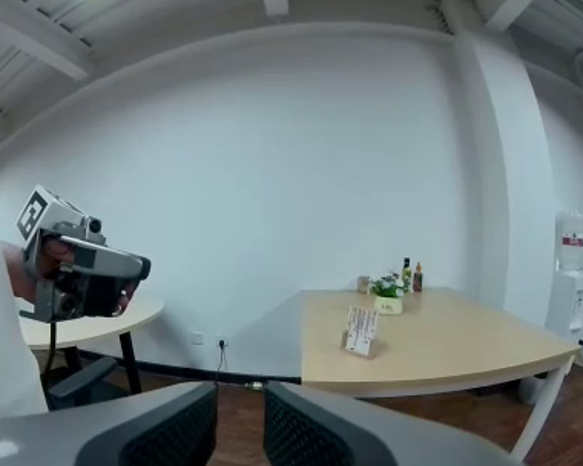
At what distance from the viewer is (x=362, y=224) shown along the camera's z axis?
4.806 feet

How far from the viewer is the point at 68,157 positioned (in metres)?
1.499

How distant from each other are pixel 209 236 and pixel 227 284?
345 millimetres

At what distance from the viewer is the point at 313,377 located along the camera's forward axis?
499 mm

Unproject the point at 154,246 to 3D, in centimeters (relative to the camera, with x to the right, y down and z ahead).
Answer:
(-98.1, 7.1, 147.5)

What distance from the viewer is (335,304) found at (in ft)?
3.736

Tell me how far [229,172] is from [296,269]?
0.767 metres

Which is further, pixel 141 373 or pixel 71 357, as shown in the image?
pixel 141 373

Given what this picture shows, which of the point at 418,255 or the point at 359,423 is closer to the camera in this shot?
the point at 359,423

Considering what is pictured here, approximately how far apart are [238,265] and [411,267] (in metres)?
1.120

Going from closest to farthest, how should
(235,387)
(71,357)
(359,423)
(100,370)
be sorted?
(359,423) → (100,370) → (71,357) → (235,387)

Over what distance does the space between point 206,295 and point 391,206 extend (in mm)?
1346

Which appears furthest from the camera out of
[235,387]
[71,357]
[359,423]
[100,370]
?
[235,387]

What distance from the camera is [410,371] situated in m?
0.515

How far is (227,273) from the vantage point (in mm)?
1464

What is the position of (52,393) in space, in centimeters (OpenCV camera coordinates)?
(-60.1, 39.9, 30.3)

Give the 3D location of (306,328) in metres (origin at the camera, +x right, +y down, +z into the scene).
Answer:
(0.062, 0.348, 0.809)

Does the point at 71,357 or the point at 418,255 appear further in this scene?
the point at 418,255

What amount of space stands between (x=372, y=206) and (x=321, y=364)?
3.663 feet

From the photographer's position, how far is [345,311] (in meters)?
1.008

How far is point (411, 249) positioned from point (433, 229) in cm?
19.6

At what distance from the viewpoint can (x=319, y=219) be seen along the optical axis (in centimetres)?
146.9

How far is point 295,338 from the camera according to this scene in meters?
1.450
